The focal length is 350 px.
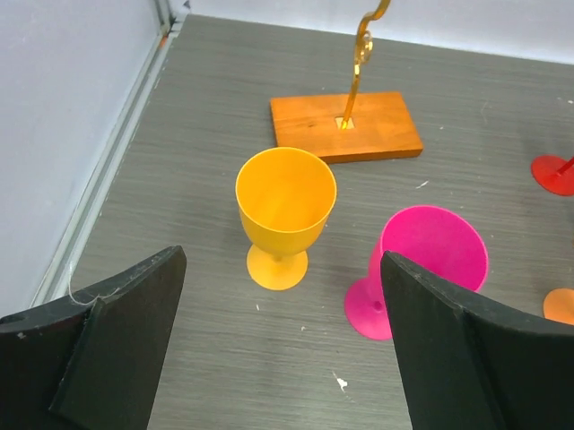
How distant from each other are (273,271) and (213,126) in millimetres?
250

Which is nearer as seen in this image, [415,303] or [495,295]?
[415,303]

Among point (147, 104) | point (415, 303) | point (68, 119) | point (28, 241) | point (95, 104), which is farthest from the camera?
point (147, 104)

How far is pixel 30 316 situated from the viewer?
76mm

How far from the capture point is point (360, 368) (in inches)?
14.92

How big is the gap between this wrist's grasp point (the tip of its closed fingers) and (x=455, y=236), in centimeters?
20.7

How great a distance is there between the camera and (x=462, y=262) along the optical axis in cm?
29.6

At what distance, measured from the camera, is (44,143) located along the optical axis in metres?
0.419

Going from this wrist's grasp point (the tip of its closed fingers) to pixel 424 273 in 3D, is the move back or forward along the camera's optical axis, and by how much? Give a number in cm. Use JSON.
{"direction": "back", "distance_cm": 3.6}

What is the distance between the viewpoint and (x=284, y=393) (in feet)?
1.192

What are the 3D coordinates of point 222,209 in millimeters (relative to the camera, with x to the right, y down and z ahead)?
(-85, -10, 465)

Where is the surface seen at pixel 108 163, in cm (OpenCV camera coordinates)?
(-26.0, -7.8, 51.0)

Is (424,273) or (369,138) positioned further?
(369,138)

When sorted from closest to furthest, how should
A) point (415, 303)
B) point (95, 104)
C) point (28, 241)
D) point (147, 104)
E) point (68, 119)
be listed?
1. point (415, 303)
2. point (28, 241)
3. point (68, 119)
4. point (95, 104)
5. point (147, 104)

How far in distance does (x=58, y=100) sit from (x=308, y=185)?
34.1 centimetres

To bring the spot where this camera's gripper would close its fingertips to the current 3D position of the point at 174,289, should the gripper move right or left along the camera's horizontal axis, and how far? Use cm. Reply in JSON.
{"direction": "left", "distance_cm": 4.2}

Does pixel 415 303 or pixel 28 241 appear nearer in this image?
pixel 415 303

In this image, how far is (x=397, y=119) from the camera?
21.00 inches

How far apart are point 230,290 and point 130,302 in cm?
32.1

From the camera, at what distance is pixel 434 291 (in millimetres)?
97

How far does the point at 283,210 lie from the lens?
373 mm

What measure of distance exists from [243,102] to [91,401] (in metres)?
0.533

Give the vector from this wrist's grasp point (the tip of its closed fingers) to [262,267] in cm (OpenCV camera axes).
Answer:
(-2.8, 4.5, 27.7)

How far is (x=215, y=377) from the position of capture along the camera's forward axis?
36.7 centimetres

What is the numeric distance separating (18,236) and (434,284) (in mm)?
455

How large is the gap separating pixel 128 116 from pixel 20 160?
0.661 feet

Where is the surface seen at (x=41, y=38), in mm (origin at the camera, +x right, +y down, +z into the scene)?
(-277, -202, 393)
